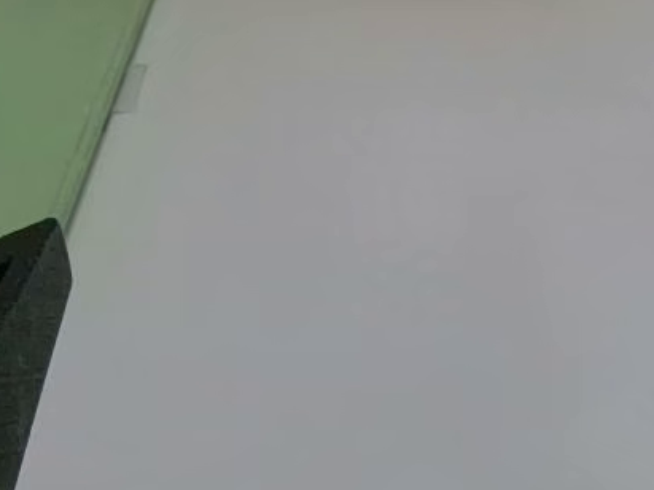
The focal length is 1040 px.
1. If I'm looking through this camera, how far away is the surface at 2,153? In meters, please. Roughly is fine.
roughly 0.32 meters
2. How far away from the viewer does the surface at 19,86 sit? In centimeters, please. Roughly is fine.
roughly 35 centimeters
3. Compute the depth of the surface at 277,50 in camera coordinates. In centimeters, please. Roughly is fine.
roughly 37 centimeters
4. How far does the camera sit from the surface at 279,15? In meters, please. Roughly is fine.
roughly 0.39 meters
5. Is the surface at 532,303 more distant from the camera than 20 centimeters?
yes
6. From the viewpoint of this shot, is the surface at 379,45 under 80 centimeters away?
yes
